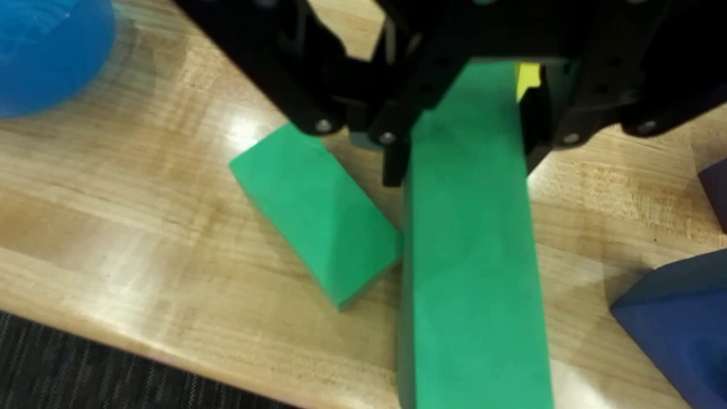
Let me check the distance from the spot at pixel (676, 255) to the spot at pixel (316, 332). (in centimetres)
Roughly 16.9 centimetres.

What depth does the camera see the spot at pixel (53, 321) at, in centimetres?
Roughly 17.8 centimetres.

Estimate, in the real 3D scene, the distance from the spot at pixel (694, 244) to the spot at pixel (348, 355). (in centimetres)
Roughly 16.9 centimetres.

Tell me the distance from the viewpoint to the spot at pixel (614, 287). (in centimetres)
Roughly 18.9 centimetres.

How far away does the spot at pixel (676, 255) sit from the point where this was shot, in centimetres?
Roughly 19.4 centimetres.

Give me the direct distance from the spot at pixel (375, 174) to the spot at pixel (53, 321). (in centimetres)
Roughly 15.4 centimetres.

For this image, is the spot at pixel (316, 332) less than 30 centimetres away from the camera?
Yes.

